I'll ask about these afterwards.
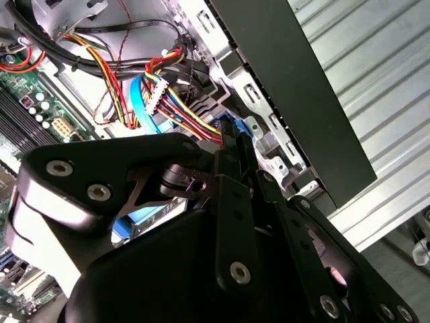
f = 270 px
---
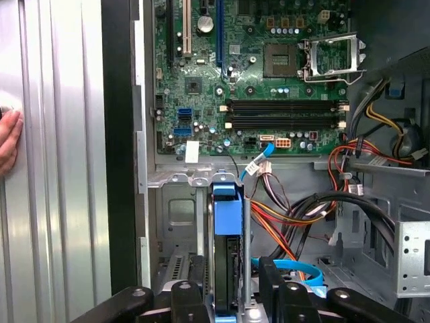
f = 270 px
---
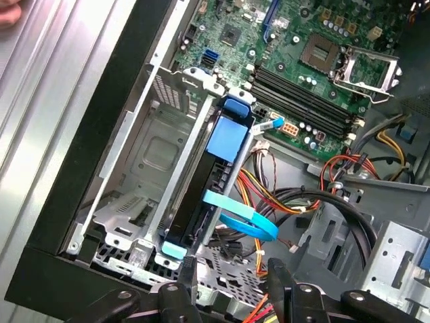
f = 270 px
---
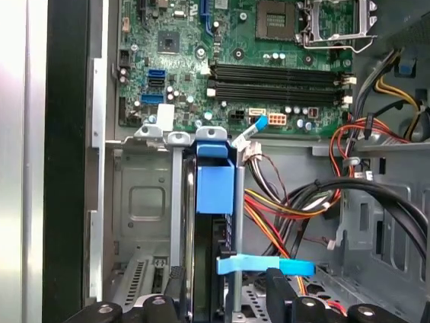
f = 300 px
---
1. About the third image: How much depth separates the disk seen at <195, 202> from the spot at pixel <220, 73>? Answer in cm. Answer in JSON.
{"result_cm": 13.5}
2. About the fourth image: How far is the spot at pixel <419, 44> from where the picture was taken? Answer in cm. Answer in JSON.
{"result_cm": 30.9}
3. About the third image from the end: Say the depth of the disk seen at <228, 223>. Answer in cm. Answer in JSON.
{"result_cm": 20.6}
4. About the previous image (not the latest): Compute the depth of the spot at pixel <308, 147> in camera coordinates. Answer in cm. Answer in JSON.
{"result_cm": 33.3}
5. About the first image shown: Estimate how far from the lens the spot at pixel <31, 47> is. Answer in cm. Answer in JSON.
{"result_cm": 25.4}
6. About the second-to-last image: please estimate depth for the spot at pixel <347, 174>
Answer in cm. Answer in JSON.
{"result_cm": 32.4}
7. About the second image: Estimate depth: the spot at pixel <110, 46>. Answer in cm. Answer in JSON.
{"result_cm": 17.8}
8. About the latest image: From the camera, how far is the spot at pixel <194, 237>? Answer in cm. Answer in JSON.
{"result_cm": 17.3}
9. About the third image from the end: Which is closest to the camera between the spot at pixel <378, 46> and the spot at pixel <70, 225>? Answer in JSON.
{"result": "spot at pixel <378, 46>"}
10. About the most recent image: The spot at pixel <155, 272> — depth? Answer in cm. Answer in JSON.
{"result_cm": 27.2}
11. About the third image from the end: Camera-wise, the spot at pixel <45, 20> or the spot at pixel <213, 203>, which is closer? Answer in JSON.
{"result": "spot at pixel <213, 203>"}
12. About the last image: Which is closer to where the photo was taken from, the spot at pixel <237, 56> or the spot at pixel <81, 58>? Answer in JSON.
{"result": "spot at pixel <81, 58>"}
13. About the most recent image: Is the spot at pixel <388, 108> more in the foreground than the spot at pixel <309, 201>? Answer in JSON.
{"result": false}
